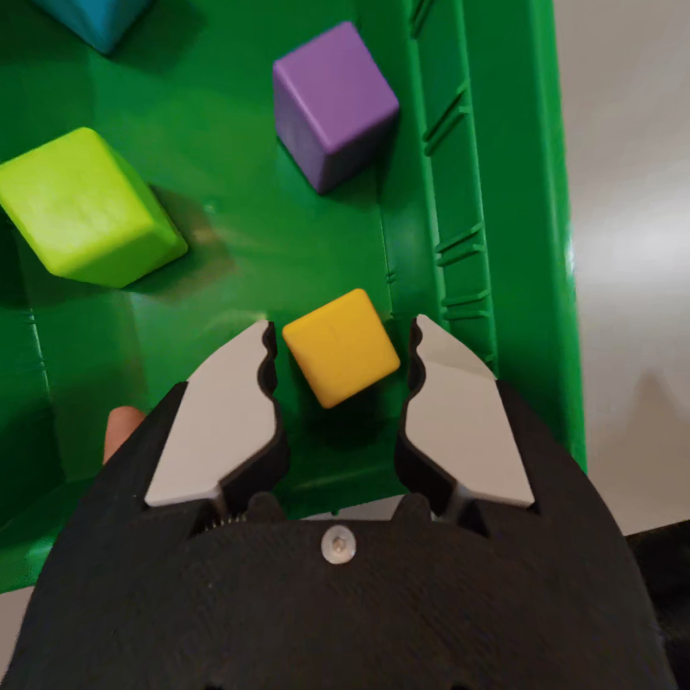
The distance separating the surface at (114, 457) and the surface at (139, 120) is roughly 0.168 metres.
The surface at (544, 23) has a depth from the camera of 0.075 metres.
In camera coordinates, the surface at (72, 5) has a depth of 0.121 metres.
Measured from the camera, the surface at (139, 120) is 0.148 metres away.
